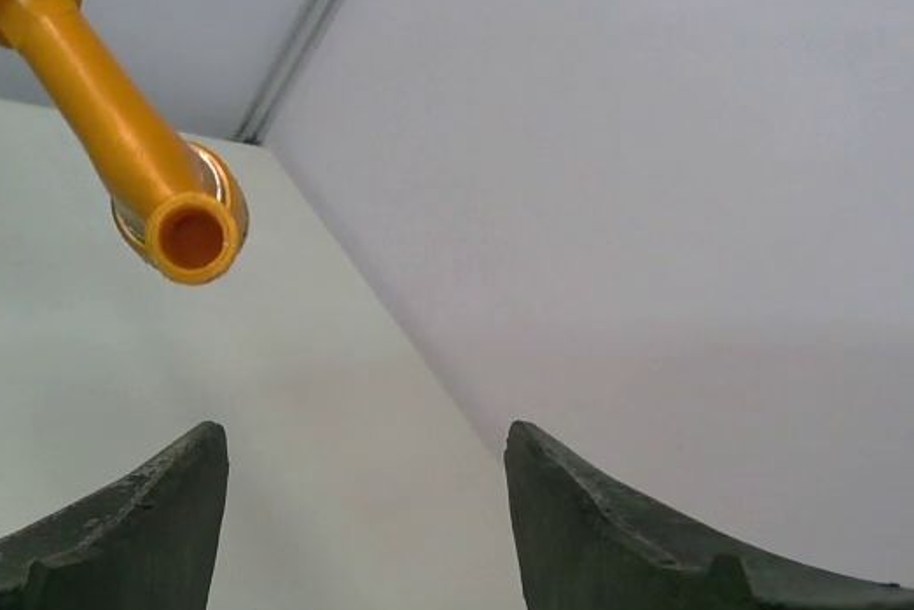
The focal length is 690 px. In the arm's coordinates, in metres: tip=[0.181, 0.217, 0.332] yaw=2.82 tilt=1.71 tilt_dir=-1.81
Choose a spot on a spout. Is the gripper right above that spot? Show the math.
Spout: at (109, 103)
Where the gripper would land: below the image
Offset right in the image ≈ -0.077 m
Offset up in the image ≈ 0.057 m
Image right, in the arm's axes = (cos(yaw), sin(yaw)) = (cos(2.82), sin(2.82)) = (-0.949, 0.316)
Image up, in the arm's axes = (-sin(yaw), cos(yaw)) = (-0.316, -0.949)
Move = offset right × image right + offset up × image up = -0.077 × (-0.949, 0.316) + 0.057 × (-0.316, -0.949) = (0.055, -0.078) m
Target = tip + move = (0.181, 0.217) + (0.055, -0.078) = (0.236, 0.139) m
Distance to move = √(0.055² + (-0.078)²) = 0.095 m
Lined up (within 0.02 m)? 0.095 ≥ 0.02, so no
